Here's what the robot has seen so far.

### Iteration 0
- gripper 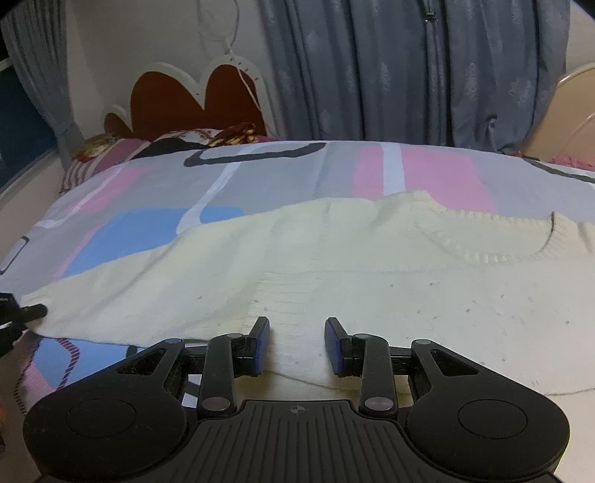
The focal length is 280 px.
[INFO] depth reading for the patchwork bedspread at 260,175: 13.9 in

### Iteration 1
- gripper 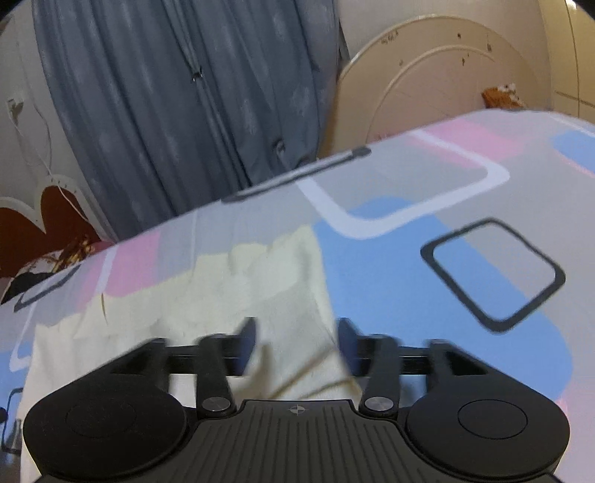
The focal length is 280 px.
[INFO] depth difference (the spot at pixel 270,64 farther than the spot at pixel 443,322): 29.4 in

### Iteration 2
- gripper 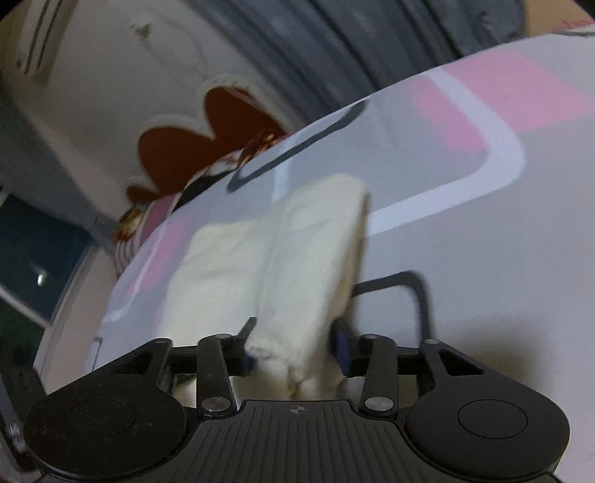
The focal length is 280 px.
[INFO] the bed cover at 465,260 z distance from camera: 5.0 in
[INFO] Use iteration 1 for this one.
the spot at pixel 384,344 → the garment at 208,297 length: 7.7 in
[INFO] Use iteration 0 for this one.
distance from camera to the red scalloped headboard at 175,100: 49.9 in
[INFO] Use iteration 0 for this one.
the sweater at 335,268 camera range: 8.2 in
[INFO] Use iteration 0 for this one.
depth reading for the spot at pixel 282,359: 6.4 in
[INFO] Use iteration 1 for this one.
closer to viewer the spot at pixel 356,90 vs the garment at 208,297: the garment at 208,297
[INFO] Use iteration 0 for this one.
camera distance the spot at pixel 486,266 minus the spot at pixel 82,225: -7.6 in
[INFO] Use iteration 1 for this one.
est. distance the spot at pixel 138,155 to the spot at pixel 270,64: 26.8 in
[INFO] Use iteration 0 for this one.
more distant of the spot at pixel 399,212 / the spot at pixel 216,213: the spot at pixel 216,213
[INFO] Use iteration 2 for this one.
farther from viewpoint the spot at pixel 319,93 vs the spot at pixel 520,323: the spot at pixel 319,93
